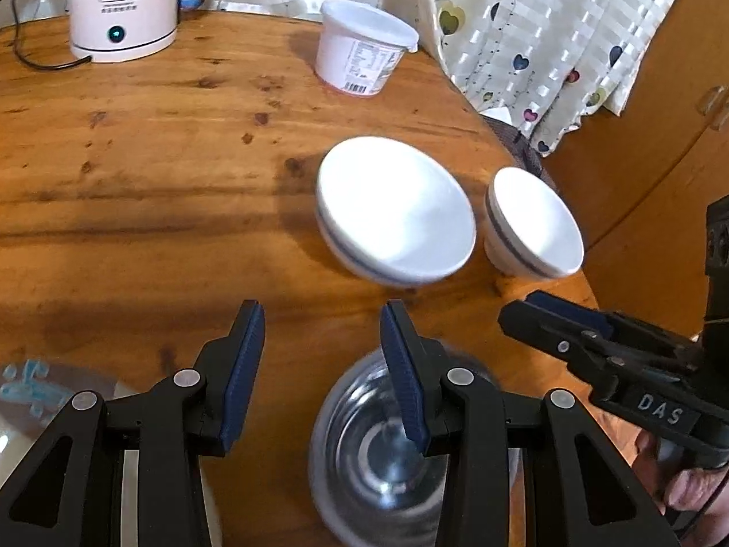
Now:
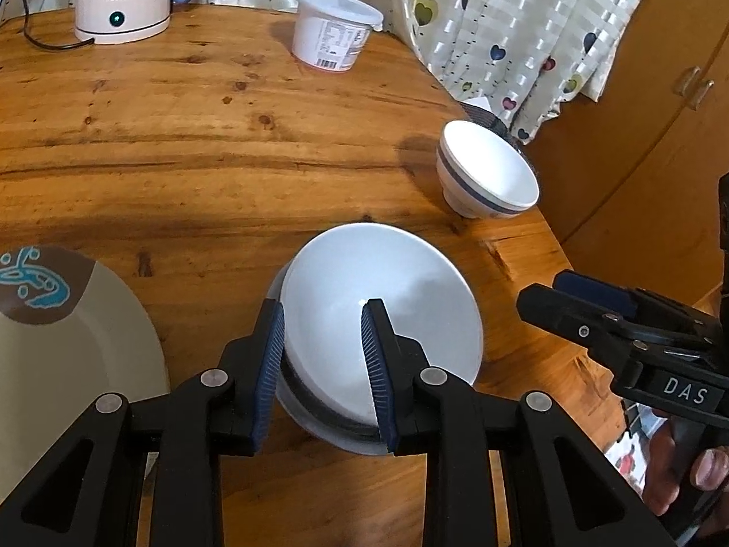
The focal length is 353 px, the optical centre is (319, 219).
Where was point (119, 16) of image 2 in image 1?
[118, 31]
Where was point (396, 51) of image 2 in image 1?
[424, 67]
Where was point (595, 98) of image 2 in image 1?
[617, 112]
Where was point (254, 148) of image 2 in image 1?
[283, 205]
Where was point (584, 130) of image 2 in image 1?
[604, 143]
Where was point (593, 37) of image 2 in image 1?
[619, 50]
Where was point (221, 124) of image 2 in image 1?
[242, 172]
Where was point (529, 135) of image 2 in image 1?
[549, 148]
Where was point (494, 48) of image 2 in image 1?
[518, 58]
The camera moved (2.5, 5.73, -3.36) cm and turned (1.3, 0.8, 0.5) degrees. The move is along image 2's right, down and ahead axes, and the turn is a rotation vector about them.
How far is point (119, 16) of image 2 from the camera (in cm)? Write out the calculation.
Same point in image 1: (118, 31)
Lens distortion: too large to triangulate
Estimated depth ≈ 33.5 cm
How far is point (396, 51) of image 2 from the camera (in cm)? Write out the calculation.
Same point in image 1: (424, 67)
Lens distortion: too large to triangulate
Estimated depth ≈ 57.4 cm
